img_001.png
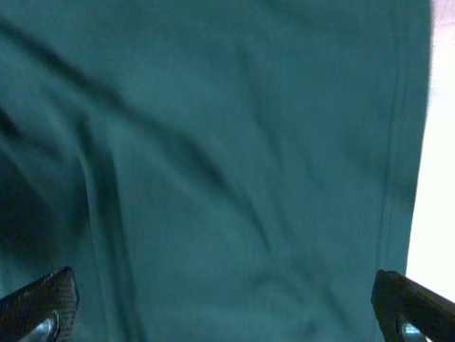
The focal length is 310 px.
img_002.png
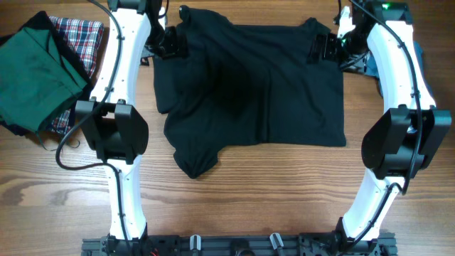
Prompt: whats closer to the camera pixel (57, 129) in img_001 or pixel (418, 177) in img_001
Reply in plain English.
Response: The closer one is pixel (418, 177) in img_001.

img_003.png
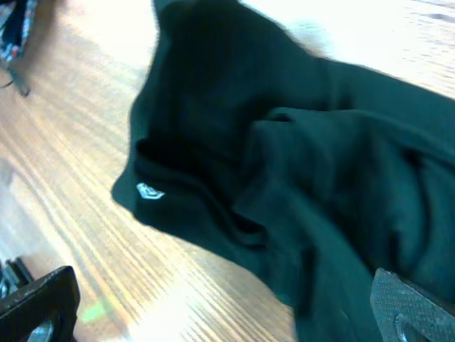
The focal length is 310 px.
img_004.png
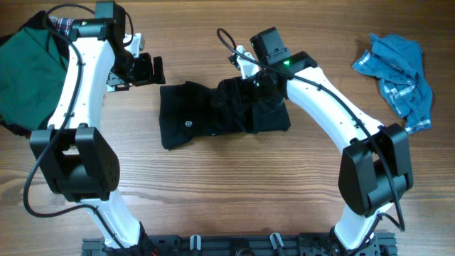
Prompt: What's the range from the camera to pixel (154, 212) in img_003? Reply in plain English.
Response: Somewhere near 22.3 centimeters.

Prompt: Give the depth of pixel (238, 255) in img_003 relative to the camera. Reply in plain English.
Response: I'd say 21.5 centimeters.

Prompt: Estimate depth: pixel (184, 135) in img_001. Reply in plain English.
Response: Depth: 22.2 centimeters.

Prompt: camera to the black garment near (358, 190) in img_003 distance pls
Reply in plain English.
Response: I'd estimate 17.2 centimeters.

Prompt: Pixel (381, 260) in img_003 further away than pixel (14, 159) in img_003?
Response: no

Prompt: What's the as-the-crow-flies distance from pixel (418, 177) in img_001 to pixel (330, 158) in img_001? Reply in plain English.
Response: roughly 5.6 centimeters

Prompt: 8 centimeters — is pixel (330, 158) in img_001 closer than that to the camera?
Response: no

